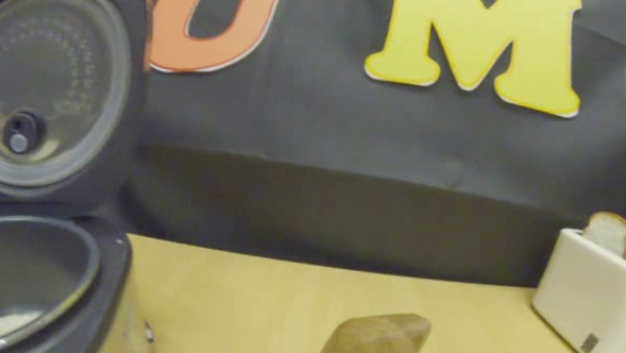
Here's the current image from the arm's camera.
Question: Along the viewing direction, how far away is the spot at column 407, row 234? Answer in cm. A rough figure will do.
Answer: Roughly 57 cm

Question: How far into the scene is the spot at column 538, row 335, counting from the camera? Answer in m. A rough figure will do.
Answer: Roughly 0.38 m

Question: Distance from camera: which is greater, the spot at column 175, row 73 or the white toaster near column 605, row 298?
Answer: The spot at column 175, row 73

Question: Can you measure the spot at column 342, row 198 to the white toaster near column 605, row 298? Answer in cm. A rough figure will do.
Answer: Roughly 45 cm

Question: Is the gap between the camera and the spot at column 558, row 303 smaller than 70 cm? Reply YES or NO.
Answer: YES

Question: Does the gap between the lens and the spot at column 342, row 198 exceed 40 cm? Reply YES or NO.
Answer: YES

